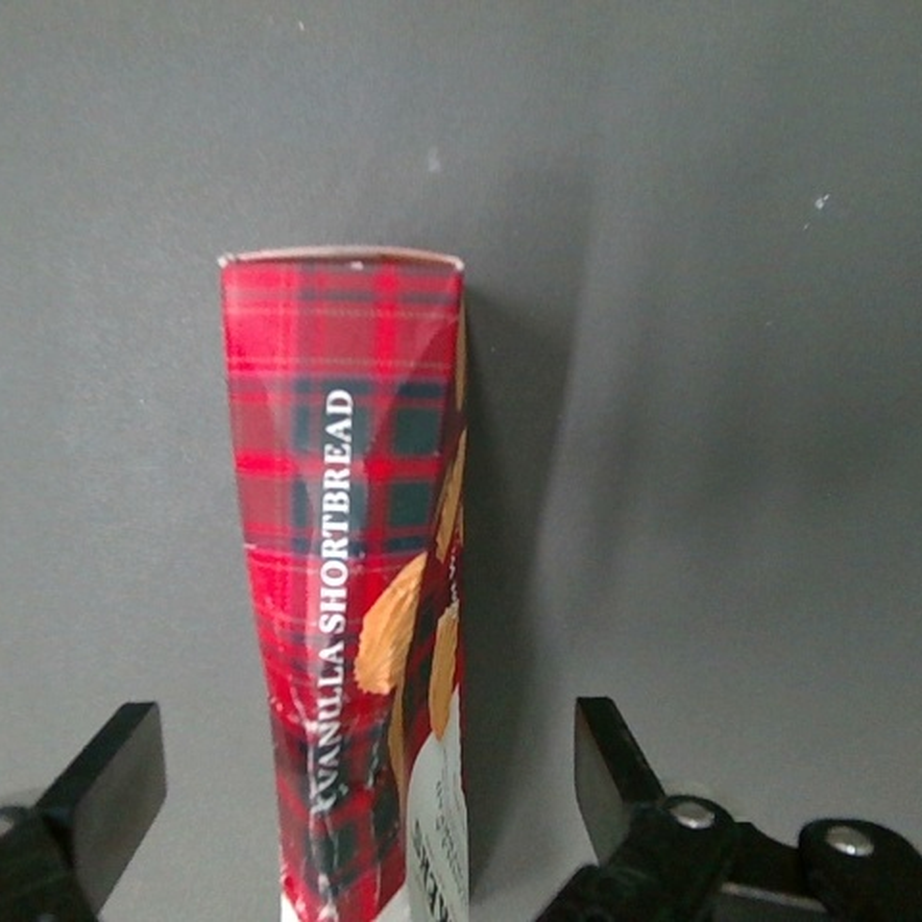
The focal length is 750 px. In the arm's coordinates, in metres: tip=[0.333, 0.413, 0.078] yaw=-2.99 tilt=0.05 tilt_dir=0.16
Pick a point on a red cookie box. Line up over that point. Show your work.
Red cookie box: pixel (346, 577)
Spot straight below the gripper: (363, 709)
Gap right in the picture ~ 0.002 m
Gap up in the picture ~ 0.042 m
Picture right, in the arm's axes = (cos(yaw), sin(yaw)) = (cos(-2.99), sin(-2.99)) = (-0.989, -0.151)
Picture up, in the arm's axes = (-sin(yaw), cos(yaw)) = (0.151, -0.989)
Move = gap right * picture right + gap up * picture up = 0.002 * (-0.989, -0.151) + 0.042 * (0.151, -0.989) = (0.004, -0.042) m
Goal = tip + move = (0.333, 0.413) + (0.004, -0.042) = (0.337, 0.371) m
Length of the move = sqrt(0.004**2 + (-0.042)**2) = 0.042 m
Lined up before moving (within 0.02 m)? 0.042 >= 0.02, so no
